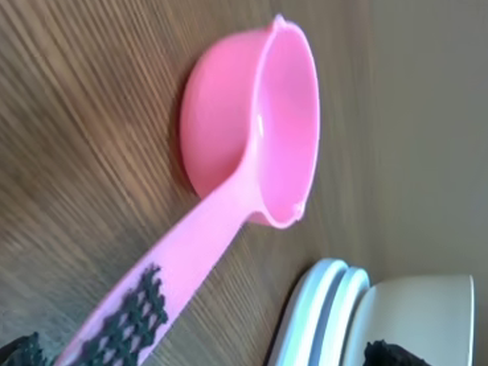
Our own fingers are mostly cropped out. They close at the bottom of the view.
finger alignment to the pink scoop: 11 millimetres right, 44 millimetres up.
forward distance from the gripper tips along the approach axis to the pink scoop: 58 millimetres.
